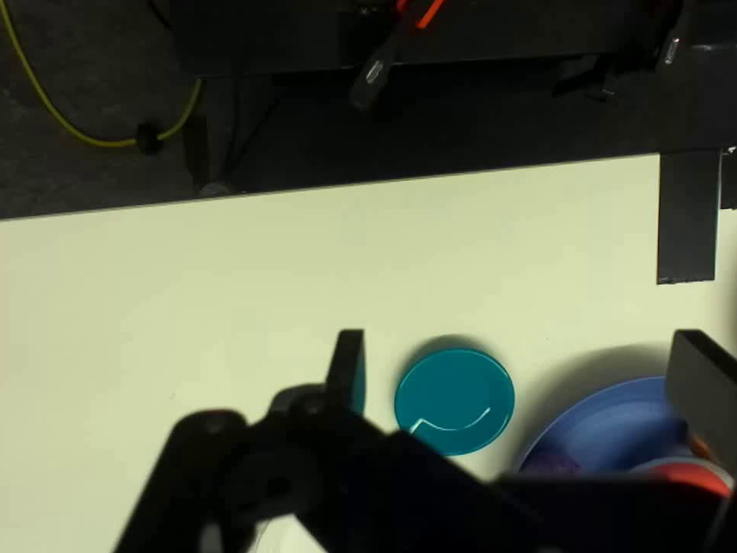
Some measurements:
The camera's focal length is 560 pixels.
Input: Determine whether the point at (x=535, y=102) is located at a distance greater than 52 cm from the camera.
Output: yes
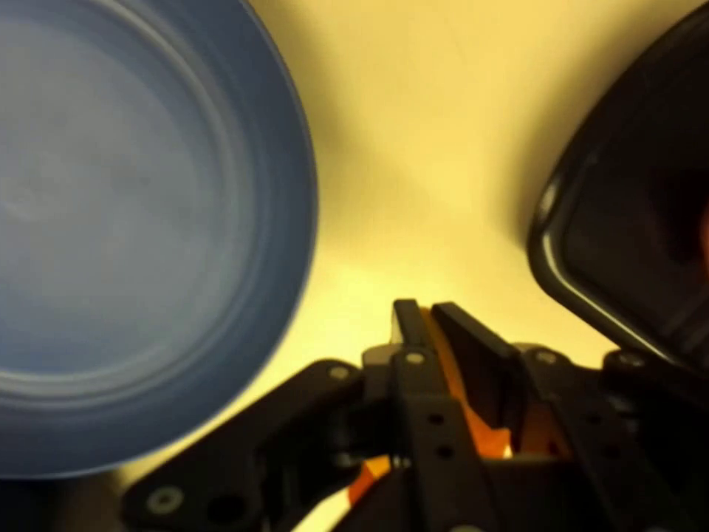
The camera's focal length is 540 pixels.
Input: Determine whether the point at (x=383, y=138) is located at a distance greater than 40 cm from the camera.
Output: no
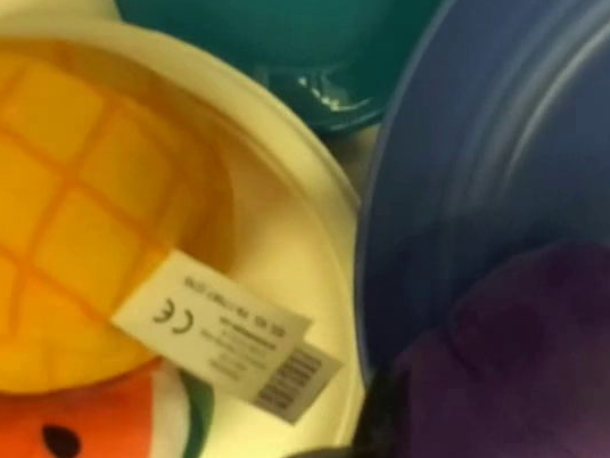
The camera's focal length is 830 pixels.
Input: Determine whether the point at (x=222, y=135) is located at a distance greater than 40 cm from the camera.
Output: no
